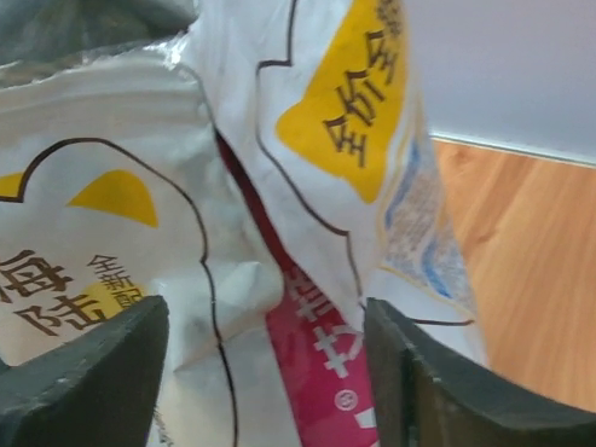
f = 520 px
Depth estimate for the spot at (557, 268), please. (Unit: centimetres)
Around 39.0 centimetres
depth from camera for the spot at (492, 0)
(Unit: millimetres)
Around 486 millimetres
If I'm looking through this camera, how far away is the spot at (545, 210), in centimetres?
Around 43.1 centimetres
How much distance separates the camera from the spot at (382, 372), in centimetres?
Around 10.9 centimetres
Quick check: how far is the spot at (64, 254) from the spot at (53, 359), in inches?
Around 1.9 inches
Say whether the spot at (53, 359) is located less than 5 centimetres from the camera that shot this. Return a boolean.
False
